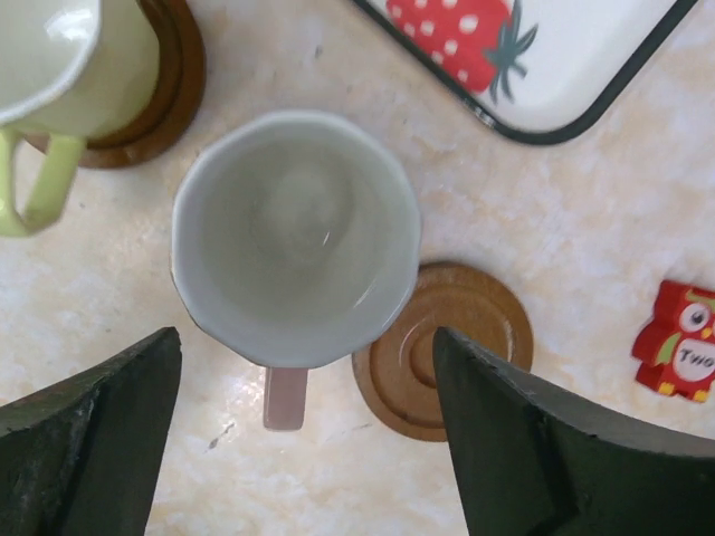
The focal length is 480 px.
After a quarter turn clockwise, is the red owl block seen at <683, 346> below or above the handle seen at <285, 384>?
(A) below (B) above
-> (A)
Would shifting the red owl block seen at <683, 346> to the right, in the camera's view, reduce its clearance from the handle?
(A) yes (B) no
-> (B)
